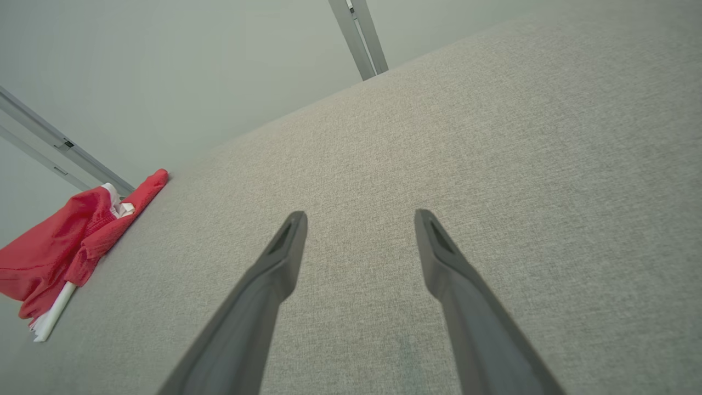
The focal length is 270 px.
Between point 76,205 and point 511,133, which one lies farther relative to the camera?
point 76,205

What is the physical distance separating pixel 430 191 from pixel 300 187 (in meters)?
0.143

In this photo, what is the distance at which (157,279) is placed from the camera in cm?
31.1

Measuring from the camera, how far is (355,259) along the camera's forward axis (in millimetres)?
213

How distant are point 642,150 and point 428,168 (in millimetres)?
144

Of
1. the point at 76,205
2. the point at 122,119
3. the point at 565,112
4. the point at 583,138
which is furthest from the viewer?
the point at 122,119

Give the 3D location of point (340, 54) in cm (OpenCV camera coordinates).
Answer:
(-2.7, -36.5, 69.4)

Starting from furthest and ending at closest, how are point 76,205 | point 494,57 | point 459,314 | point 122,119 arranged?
point 122,119
point 76,205
point 494,57
point 459,314

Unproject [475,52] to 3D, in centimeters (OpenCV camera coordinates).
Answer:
(15.9, -18.5, 34.4)

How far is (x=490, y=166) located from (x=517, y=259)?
0.079 metres

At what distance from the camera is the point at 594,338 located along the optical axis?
134mm

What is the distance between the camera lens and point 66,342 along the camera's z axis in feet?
1.067

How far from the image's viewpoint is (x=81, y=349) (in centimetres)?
30.2

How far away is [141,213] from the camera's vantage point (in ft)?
1.523

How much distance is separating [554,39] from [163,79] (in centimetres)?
88.6

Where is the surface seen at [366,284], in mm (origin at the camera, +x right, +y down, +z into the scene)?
(11, 65, 199)

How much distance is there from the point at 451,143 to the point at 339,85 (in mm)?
581

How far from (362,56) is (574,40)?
20.10 inches

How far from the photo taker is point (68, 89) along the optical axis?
74.5 centimetres

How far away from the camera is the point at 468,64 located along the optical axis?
32.7 cm

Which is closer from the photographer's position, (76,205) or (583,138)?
(583,138)

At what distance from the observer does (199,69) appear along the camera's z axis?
0.720 meters

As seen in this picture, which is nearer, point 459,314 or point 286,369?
point 459,314
